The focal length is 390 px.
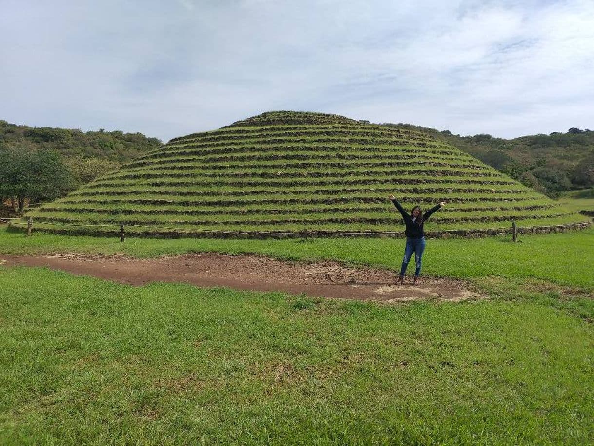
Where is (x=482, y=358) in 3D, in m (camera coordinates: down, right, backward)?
(1.96, 2.68, -5.65)

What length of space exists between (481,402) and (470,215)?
18.4m

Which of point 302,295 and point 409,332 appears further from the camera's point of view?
point 302,295

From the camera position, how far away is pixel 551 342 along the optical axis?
6.17 meters

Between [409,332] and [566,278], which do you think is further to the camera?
[566,278]

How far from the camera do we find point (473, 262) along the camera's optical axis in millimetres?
12551

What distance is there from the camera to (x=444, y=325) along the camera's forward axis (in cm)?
704

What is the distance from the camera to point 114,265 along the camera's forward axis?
13.8m

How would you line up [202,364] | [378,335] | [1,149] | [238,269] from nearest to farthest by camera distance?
[202,364]
[378,335]
[238,269]
[1,149]

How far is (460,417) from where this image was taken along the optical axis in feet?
14.1

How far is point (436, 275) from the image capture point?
1121cm

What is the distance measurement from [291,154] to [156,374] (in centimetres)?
2218

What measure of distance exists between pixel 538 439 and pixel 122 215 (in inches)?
897

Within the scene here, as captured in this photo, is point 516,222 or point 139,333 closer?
point 139,333

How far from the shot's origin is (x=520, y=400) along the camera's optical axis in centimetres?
458

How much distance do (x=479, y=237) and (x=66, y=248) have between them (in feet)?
63.8

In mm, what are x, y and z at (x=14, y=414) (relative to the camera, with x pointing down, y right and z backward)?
(2175, -3208, -4440)

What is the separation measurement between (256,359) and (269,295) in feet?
11.3

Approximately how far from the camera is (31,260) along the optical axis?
14.9 meters

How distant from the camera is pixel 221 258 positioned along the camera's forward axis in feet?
48.8

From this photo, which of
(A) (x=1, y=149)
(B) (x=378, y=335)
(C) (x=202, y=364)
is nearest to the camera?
(C) (x=202, y=364)

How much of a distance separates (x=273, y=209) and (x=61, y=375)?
54.6 feet

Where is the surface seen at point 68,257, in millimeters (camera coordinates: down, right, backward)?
(1364, -9004, -15393)
